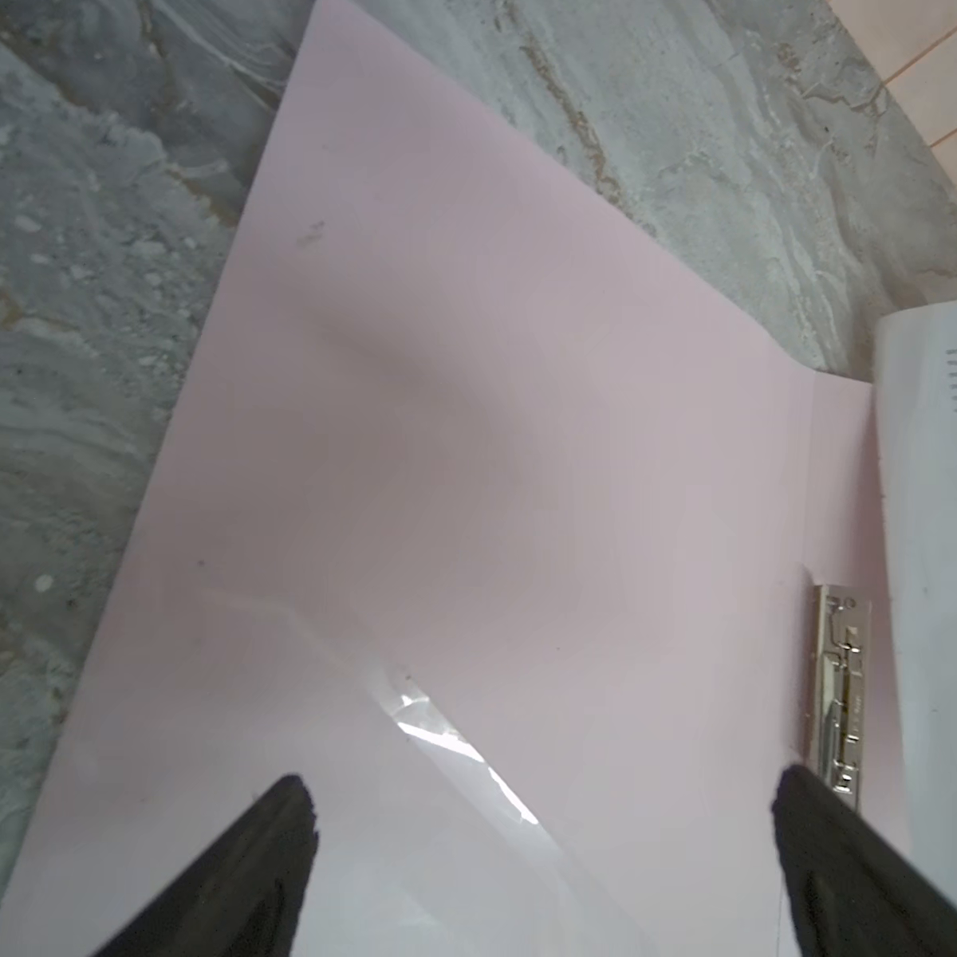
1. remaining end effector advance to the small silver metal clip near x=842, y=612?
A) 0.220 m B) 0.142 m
B) 0.142 m
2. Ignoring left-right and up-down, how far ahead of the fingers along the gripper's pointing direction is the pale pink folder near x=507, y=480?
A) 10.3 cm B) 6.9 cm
A) 10.3 cm
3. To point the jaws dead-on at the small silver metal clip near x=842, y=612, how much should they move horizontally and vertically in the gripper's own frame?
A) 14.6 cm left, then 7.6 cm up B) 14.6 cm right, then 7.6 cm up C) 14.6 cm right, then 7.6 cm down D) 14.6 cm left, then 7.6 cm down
C) 14.6 cm right, then 7.6 cm down
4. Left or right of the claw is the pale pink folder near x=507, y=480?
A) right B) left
B) left
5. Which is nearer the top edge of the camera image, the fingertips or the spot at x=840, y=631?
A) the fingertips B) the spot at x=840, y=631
B) the spot at x=840, y=631
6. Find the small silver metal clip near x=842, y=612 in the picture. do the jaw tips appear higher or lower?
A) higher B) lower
B) lower
